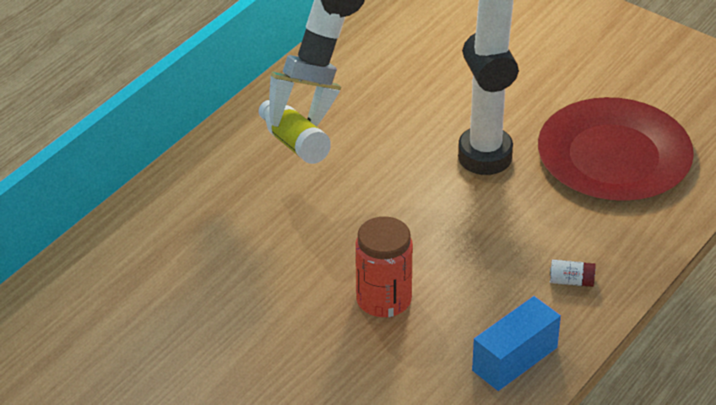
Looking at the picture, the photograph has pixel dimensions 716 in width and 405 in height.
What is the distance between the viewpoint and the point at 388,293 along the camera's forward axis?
2.323 metres

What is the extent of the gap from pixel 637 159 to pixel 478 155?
24.6 cm

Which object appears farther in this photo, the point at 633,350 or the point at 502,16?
the point at 633,350

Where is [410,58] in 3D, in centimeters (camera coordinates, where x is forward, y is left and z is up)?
(277.4, -8.5, 23.3)

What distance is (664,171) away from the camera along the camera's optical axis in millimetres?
2558

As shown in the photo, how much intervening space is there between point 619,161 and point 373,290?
0.489 metres

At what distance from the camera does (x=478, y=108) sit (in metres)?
2.505

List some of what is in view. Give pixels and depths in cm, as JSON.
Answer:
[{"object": "plate", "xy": [615, 148], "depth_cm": 260.4}, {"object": "block", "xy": [516, 342], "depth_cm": 224.2}]

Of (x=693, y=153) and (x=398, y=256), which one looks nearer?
(x=398, y=256)

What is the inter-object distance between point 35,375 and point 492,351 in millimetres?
610

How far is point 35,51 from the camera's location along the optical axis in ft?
13.297

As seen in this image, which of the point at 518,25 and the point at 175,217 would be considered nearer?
the point at 175,217

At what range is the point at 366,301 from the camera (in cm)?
234.7

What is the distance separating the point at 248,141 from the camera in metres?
2.632

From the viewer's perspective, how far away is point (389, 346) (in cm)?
232.5

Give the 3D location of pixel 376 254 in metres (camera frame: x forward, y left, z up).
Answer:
(2.277, -0.025, -0.069)

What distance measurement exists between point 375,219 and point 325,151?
140 mm

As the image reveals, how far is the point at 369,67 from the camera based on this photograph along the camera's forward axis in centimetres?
275.8
